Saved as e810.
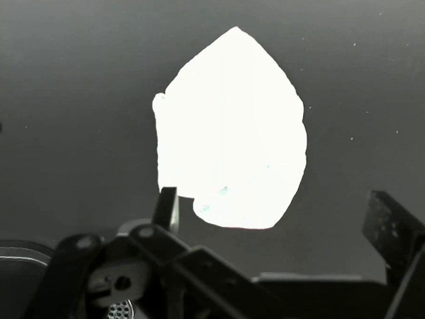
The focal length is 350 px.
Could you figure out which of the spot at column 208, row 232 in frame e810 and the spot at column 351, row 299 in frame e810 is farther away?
the spot at column 208, row 232 in frame e810

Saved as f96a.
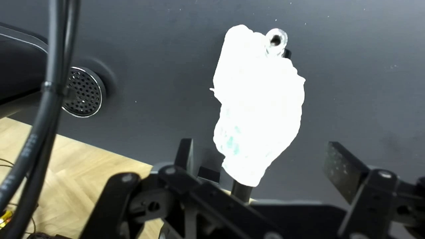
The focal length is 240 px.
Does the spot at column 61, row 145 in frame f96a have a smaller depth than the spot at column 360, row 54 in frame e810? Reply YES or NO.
NO

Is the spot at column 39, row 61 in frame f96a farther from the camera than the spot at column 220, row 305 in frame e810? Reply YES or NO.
YES

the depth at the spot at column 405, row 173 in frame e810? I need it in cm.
37.9 cm

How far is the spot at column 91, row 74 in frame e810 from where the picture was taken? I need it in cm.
36.8 cm

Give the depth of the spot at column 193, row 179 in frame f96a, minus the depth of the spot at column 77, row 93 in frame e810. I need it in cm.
-26.7 cm

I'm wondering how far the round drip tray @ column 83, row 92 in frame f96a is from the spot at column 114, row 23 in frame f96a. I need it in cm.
13.0 cm

